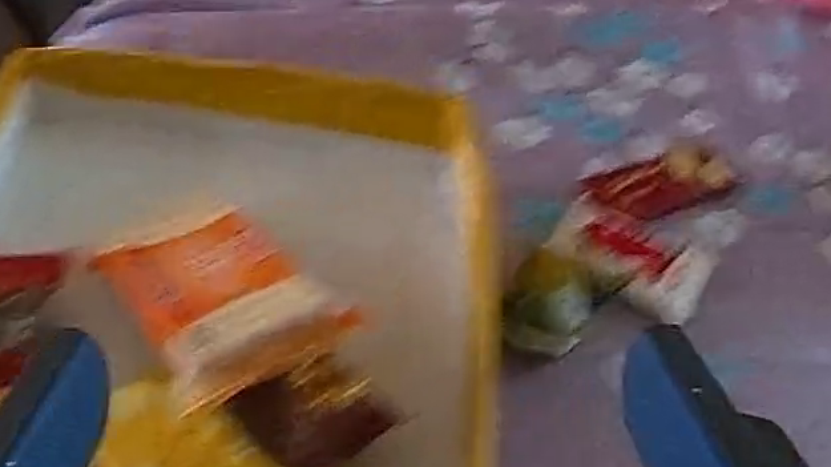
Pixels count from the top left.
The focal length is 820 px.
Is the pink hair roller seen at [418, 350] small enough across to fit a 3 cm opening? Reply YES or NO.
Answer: There isn't a pink hair roller in this view.
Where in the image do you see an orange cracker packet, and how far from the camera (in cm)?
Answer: [226, 306], 27.0 cm
